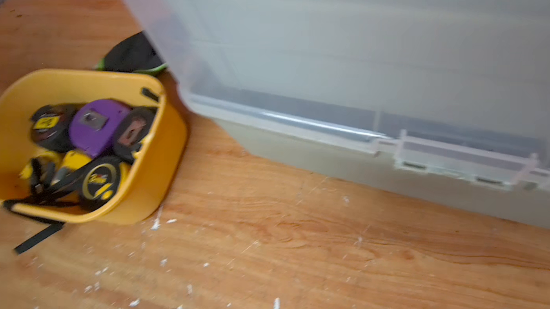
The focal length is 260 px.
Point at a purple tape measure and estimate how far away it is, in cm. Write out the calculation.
Location: (97, 119)
Edges: (82, 151), (109, 99)
Size in the image = sqrt((109 - 82)^2 + (151 - 99)^2) = 59 px
Actual size: about 7.2 cm
Distance = focal length * actual size / size in the image = 260 * 7.2 / 59 = 31.7 cm
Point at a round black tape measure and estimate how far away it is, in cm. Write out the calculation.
Location: (53, 117)
Edges: (51, 150), (54, 105)
Size in the image = sqrt((54 - 51)^2 + (150 - 105)^2) = 45 px
Actual size: about 6.1 cm
Distance = focal length * actual size / size in the image = 260 * 6.1 / 45 = 35.2 cm
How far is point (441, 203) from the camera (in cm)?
24.8
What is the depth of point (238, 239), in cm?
28.4
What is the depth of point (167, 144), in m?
0.303
